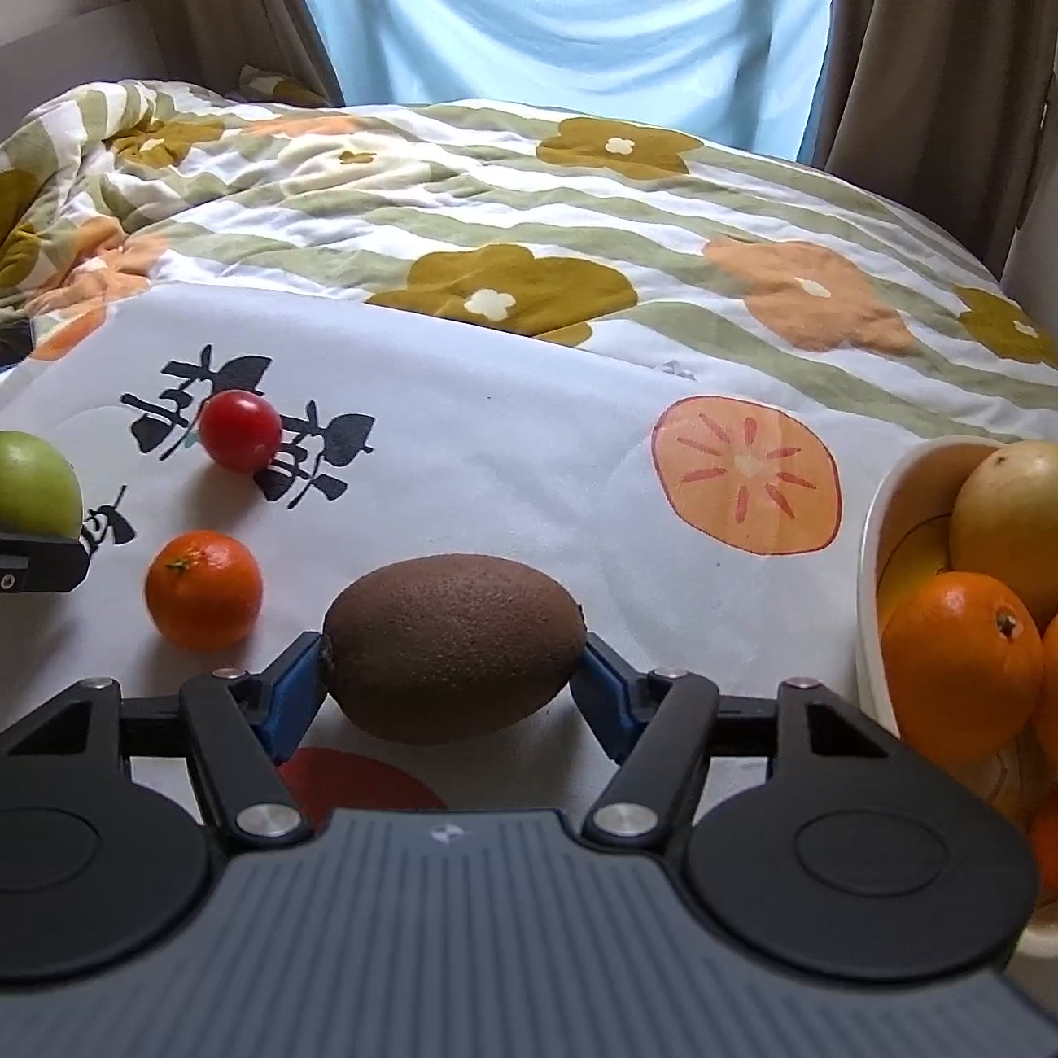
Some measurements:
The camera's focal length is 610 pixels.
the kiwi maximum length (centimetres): 6
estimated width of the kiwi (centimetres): 4
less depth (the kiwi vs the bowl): kiwi
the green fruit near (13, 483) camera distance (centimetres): 16
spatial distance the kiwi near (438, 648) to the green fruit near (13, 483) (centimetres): 15
